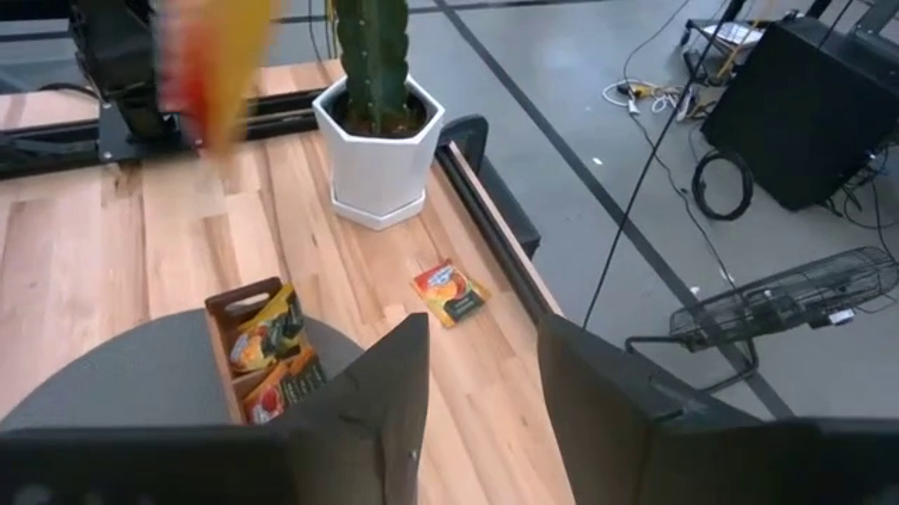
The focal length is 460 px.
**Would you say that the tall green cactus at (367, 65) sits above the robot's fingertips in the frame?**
Yes.

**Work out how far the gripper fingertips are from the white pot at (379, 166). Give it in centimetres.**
approx 41.2 centimetres

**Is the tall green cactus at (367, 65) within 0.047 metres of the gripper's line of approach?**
No.

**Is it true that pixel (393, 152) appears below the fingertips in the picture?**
No.

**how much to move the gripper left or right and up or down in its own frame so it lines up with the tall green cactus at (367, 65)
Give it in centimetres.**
It's 8.8 centimetres to the left and 7.4 centimetres up.

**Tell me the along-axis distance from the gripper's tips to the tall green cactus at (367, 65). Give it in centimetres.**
38.3 centimetres or so.

